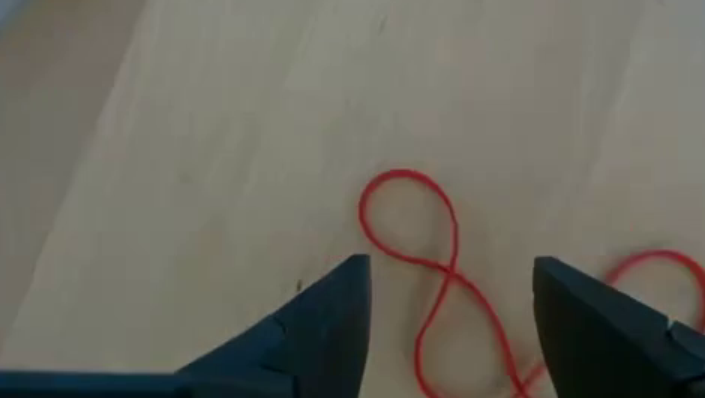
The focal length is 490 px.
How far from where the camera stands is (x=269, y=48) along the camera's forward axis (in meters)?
0.145

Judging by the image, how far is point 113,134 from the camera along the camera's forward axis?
0.148 metres

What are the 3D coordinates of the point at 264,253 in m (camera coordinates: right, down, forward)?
(-0.025, 0.015, 0.142)

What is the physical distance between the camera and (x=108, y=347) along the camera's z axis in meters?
0.144

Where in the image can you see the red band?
(444, 293)

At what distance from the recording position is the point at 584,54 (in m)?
0.138

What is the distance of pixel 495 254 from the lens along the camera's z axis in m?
0.136

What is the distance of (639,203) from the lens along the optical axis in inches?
5.27

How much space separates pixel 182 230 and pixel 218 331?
3.0 cm

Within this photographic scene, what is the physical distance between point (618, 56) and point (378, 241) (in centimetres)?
9.0

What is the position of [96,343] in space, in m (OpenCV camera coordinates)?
(-0.072, 0.041, 0.144)

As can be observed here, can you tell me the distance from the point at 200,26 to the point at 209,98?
0.022m

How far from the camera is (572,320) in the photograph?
0.083 meters

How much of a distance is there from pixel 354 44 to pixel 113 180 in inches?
3.18

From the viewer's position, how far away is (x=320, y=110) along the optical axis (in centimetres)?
14.3

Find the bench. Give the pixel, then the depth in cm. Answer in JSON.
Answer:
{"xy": [210, 144], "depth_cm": 14.5}
